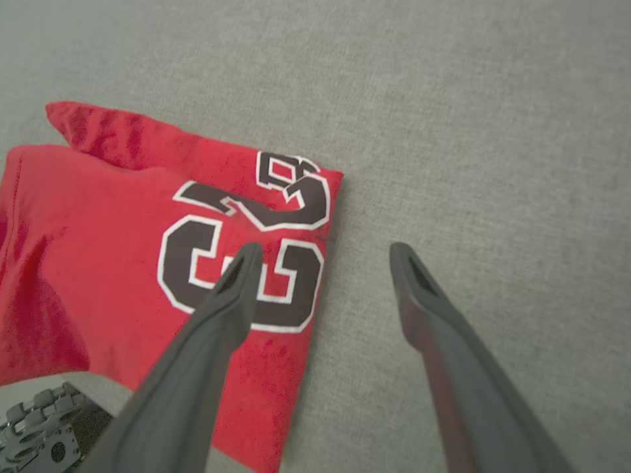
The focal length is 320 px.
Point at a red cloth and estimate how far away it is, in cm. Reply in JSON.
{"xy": [109, 212], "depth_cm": 16.9}
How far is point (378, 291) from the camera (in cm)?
16.5
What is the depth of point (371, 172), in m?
0.183
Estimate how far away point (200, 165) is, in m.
0.205
